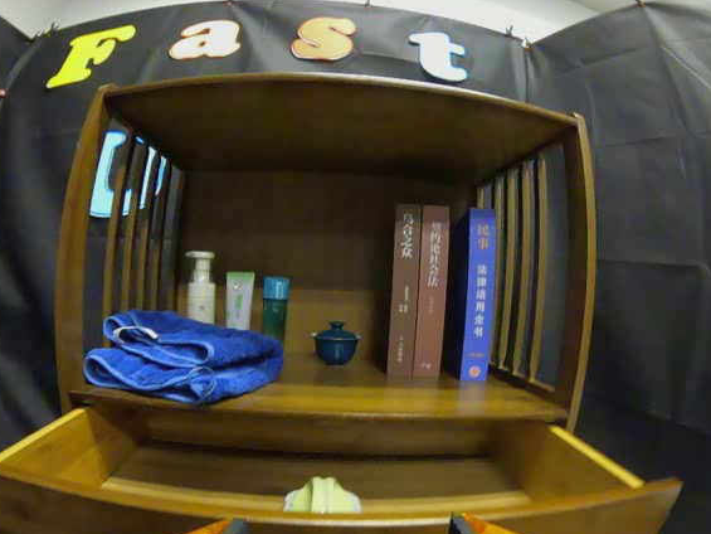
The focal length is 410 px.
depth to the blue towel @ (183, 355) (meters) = 0.388
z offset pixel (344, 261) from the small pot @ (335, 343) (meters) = 0.139
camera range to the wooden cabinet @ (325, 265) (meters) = 0.725
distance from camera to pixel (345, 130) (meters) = 0.539
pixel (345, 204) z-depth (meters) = 0.740
